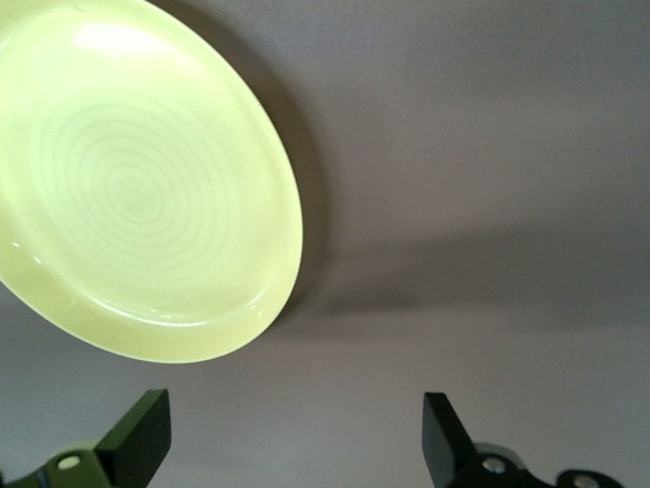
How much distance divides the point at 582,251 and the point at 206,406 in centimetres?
23.0

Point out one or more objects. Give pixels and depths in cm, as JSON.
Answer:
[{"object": "yellow plate", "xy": [127, 178], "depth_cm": 19.9}]

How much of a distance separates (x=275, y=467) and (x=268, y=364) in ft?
0.317

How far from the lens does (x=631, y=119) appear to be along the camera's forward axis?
0.484ft

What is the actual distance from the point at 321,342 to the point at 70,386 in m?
0.190

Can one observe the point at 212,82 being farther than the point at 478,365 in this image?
No

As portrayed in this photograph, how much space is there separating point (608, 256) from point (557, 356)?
56mm

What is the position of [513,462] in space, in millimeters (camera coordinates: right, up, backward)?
(47, -55, -105)

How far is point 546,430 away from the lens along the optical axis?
225 millimetres

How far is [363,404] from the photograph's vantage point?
0.243 metres

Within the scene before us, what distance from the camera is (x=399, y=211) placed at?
0.182m

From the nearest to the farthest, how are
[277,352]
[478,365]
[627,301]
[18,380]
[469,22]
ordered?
[469,22] → [627,301] → [478,365] → [277,352] → [18,380]

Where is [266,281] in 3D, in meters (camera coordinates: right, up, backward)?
(-0.028, -0.018, -0.202)

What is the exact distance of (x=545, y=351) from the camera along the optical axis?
20.1 centimetres

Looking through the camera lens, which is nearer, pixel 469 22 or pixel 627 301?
pixel 469 22

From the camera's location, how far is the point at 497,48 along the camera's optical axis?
0.478ft

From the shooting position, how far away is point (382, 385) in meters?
0.232

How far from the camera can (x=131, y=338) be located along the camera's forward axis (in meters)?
0.238
